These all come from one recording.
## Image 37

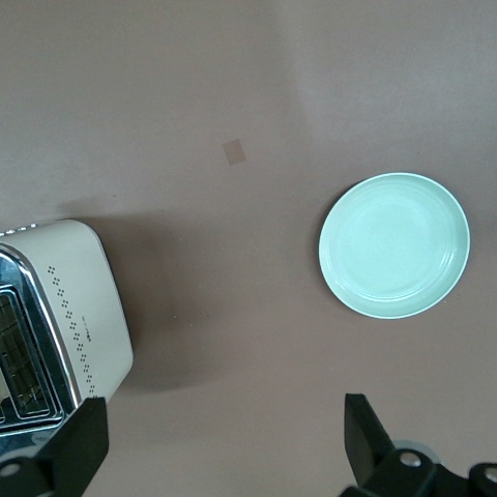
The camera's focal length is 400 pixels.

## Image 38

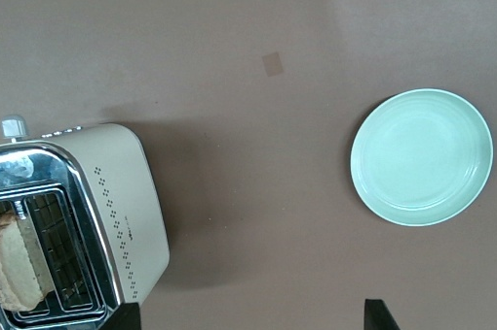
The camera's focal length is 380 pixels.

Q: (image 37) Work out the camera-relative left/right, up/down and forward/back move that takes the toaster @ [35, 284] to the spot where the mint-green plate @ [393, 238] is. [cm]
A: right 41.0, up 5.1, forward 14.7
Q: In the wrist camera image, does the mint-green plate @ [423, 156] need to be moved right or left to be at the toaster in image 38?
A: left
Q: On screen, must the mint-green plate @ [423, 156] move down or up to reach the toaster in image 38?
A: down
